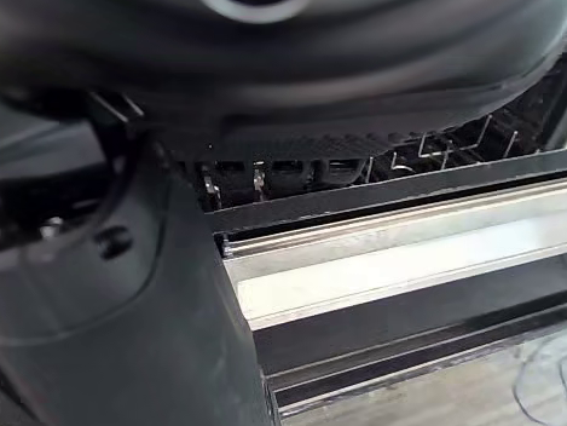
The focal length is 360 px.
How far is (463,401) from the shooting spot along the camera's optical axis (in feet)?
2.32

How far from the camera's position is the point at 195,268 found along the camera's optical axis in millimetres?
63

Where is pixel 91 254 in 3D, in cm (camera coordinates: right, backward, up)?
(-2.5, -4.8, -0.5)

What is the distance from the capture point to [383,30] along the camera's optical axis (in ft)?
0.16

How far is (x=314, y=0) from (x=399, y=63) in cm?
1.6

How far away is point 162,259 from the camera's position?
5.7cm

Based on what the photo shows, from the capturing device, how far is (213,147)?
67 millimetres

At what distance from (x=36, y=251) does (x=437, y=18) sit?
0.197 ft

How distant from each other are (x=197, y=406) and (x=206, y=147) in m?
0.05

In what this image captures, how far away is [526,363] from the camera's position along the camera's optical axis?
30.08 inches

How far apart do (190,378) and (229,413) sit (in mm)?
15

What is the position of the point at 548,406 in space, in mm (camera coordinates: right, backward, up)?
(509, -703, -370)

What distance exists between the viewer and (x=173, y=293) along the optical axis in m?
0.06

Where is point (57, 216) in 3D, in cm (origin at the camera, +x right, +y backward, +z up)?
(-3.5, -5.8, 0.0)

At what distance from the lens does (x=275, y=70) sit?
53mm

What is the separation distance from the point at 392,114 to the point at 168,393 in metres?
0.06

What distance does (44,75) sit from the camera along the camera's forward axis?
0.05 metres
